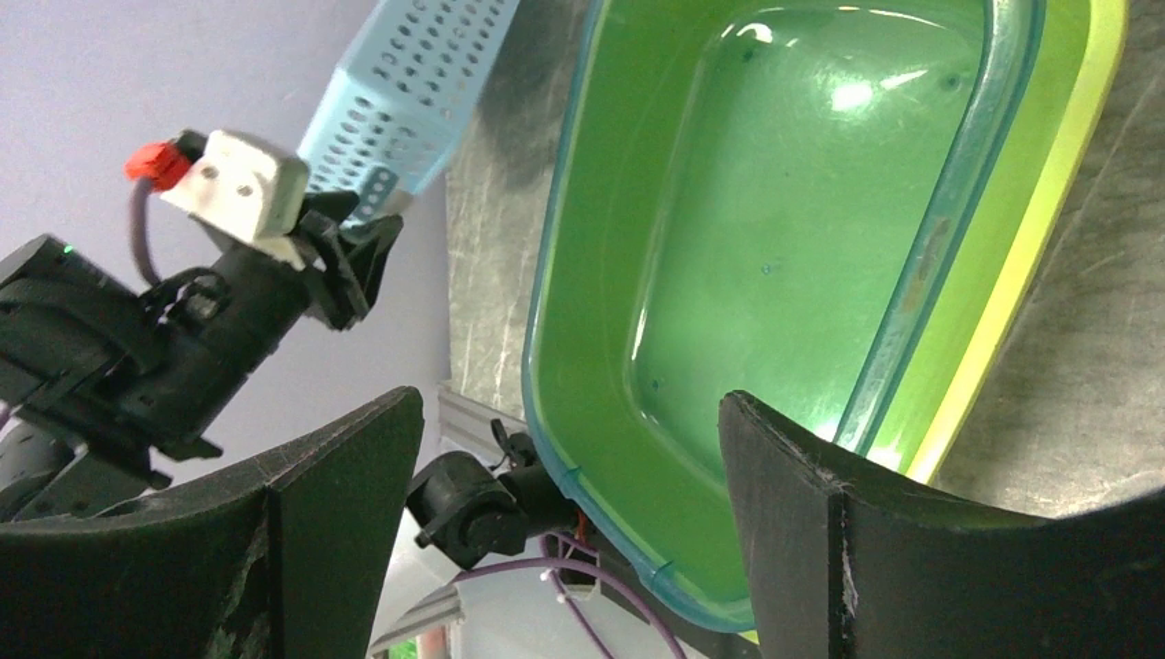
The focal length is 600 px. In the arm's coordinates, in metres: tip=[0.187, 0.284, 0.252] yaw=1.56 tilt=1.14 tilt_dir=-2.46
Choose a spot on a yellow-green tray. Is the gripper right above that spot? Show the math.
Yellow-green tray: at (1077, 153)
Where the gripper would land: (881, 353)
Offset right in the image ≈ 0.054 m
Offset up in the image ≈ 0.072 m
Image right, in the arm's axes = (cos(yaw), sin(yaw)) = (cos(1.56), sin(1.56)) = (0.011, 1.000)
Image up, in the arm's axes = (-sin(yaw), cos(yaw)) = (-1.000, 0.011)
Move = offset right × image right + offset up × image up = 0.054 × (0.011, 1.000) + 0.072 × (-1.000, 0.011) = (-0.071, 0.055) m
New position = tip + move = (0.187, 0.284) + (-0.071, 0.055) = (0.116, 0.339) m
Length of the move = √((-0.071)² + 0.055²) = 0.090 m
Lined up (within 0.02 m)? 0.090 ≥ 0.02, so no
